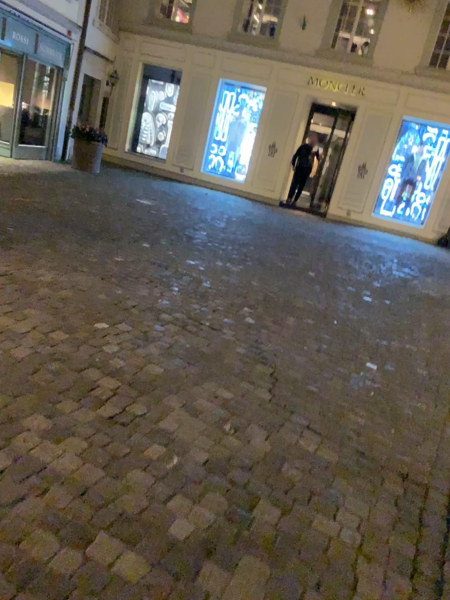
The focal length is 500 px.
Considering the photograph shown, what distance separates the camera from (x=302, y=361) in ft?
11.2

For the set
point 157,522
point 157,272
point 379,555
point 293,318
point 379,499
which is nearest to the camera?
point 157,522

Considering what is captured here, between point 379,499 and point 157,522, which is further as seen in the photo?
point 379,499

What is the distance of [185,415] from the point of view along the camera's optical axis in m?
2.35

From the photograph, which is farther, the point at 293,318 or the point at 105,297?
the point at 293,318

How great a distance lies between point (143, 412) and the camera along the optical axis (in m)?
2.30

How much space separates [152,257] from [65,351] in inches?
92.5

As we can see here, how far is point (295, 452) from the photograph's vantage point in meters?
2.26

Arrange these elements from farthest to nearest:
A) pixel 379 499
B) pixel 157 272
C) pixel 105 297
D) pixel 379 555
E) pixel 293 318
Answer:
pixel 157 272 → pixel 293 318 → pixel 105 297 → pixel 379 499 → pixel 379 555

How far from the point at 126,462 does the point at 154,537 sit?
0.38 m

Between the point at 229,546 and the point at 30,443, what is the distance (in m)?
0.85

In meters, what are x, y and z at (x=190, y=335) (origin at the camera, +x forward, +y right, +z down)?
(3.30, -0.23, 0.28)

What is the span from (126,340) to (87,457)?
1.14 m

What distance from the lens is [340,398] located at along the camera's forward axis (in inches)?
116

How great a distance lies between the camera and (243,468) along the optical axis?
6.78 feet

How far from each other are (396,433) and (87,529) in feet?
5.71

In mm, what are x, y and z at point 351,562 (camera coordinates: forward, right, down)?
(1760, 450, 952)

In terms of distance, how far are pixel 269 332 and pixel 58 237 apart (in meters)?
2.51

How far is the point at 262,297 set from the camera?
177 inches

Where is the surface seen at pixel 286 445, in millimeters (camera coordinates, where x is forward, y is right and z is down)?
(2295, 285, 701)

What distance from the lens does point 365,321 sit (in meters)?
4.66

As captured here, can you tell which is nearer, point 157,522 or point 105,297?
point 157,522

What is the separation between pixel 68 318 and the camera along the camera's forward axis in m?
3.10
